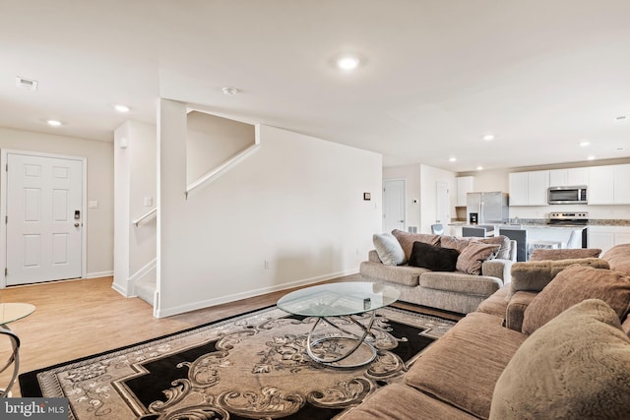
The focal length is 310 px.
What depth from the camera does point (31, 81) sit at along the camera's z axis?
3012mm

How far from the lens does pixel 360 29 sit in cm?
215

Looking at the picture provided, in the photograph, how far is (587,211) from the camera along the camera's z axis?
298 inches

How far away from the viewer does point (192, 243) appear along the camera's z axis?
3.82m

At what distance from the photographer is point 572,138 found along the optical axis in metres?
5.23

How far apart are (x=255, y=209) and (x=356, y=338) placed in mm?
2379

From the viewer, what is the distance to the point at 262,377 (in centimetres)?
220

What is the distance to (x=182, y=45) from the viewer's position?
237cm

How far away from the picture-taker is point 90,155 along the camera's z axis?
5566mm

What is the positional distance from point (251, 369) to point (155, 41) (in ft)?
8.33

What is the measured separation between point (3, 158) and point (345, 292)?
5.65 metres

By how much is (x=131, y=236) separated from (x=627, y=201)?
9885mm

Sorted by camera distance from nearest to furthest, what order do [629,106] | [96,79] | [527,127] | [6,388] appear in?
[6,388]
[96,79]
[629,106]
[527,127]

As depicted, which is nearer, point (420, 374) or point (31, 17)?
point (420, 374)

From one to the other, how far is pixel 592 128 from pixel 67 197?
8.48 meters

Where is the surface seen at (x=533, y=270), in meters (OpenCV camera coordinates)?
(1.55, 0.43, 2.21)

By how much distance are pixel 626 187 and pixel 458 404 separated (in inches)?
338

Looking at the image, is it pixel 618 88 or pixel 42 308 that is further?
pixel 42 308

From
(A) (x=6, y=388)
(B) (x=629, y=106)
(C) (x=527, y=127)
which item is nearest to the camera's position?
(A) (x=6, y=388)

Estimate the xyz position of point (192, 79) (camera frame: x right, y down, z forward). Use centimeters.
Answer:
(-118, -126, 298)

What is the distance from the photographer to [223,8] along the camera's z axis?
1933mm

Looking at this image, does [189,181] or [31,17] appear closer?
[31,17]

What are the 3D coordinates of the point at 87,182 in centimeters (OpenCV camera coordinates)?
(-406, -49, 553)
